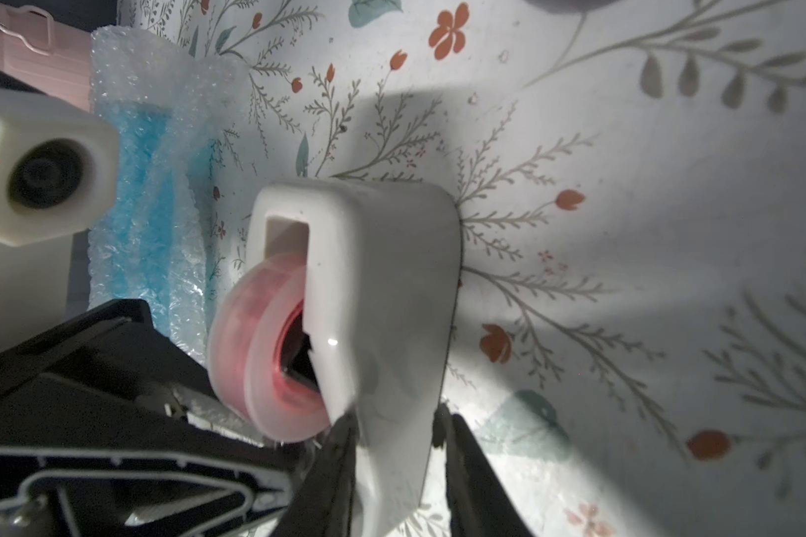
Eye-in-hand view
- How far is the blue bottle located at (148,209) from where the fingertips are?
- 20.5 centimetres
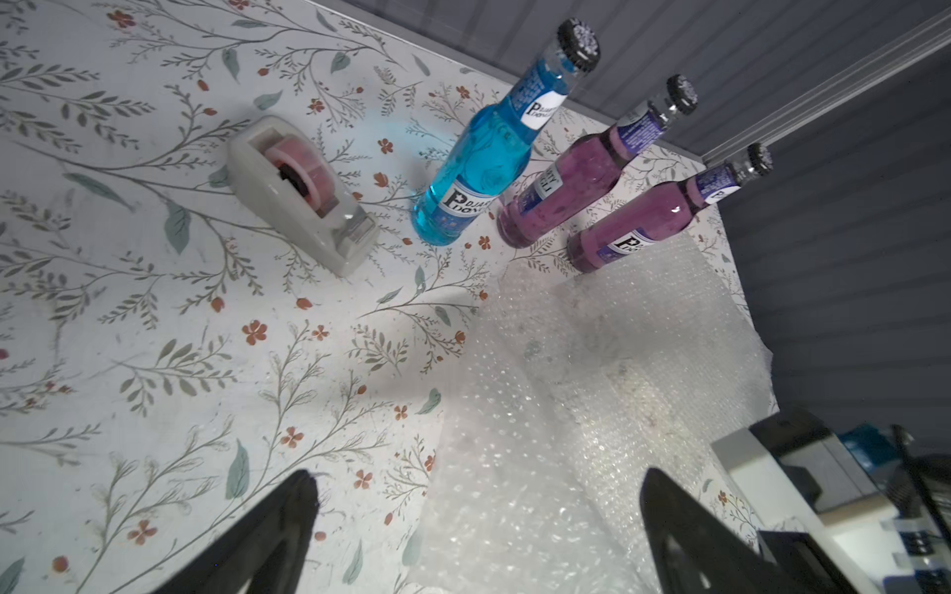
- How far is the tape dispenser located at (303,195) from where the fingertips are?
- 24.2 centimetres
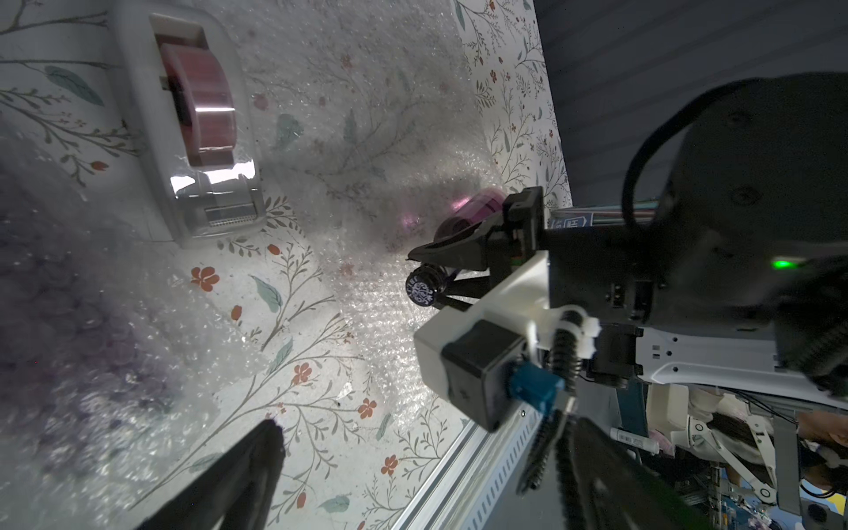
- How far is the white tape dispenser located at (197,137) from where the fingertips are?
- 17.7 centimetres
